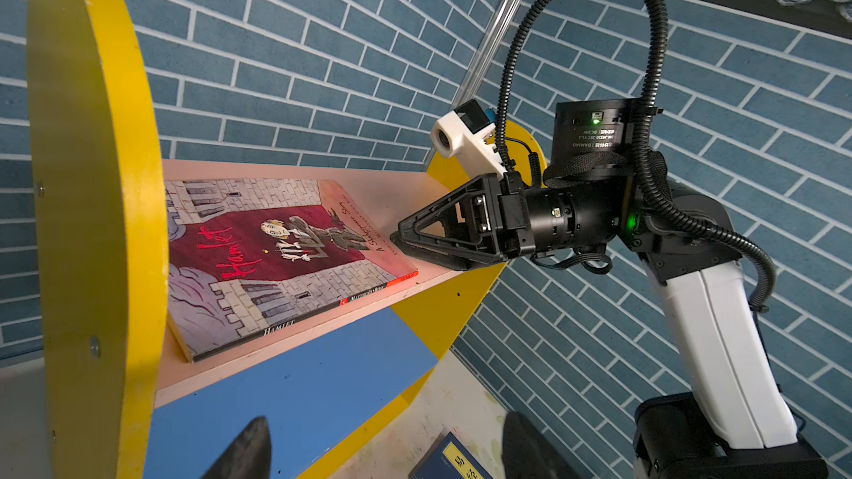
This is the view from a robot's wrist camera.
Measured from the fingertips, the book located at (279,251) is 0.173 m away.
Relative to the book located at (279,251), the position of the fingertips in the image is lower.
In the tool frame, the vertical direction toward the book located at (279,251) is down.
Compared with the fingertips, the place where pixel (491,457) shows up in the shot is lower.
